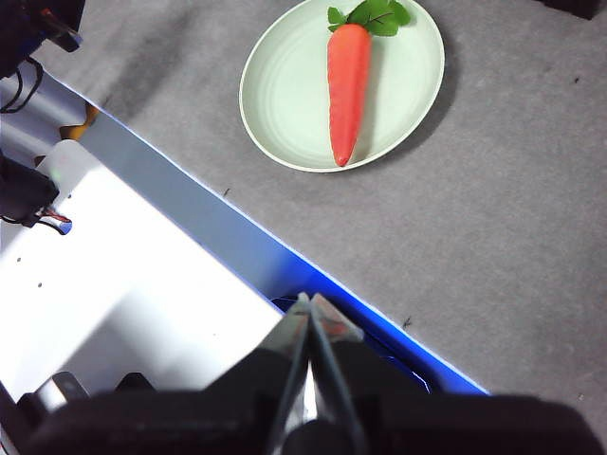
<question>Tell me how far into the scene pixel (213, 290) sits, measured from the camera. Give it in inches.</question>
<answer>16.0 inches</answer>
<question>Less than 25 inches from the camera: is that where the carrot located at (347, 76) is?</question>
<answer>yes</answer>
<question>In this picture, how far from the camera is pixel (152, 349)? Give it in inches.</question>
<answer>16.1 inches</answer>
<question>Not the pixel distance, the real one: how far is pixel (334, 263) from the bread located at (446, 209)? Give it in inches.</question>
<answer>The camera can't see the bread from here.</answer>
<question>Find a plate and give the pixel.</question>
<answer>(285, 94)</answer>
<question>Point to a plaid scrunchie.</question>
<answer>I can't tell, because I don't see any plaid scrunchie.</answer>
